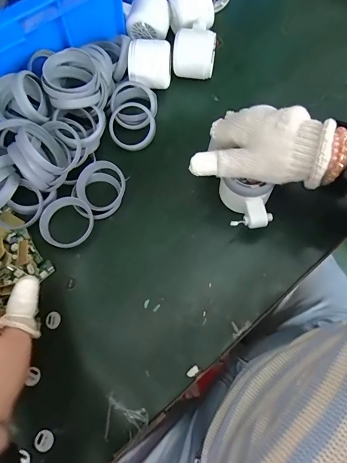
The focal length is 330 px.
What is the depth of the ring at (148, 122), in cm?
42.0
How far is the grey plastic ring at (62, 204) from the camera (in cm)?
37.7
